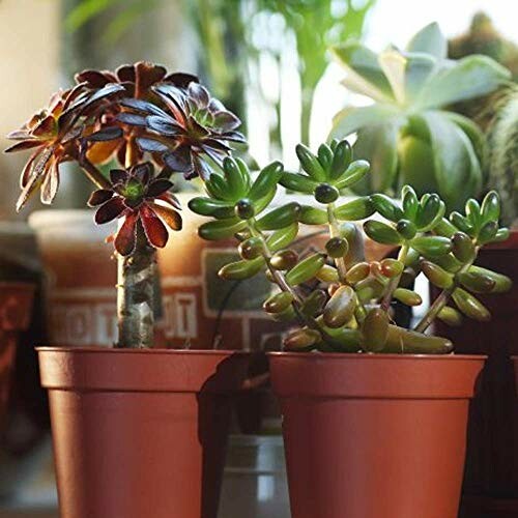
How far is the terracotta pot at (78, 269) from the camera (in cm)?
116.4
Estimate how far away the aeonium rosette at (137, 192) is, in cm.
88.6
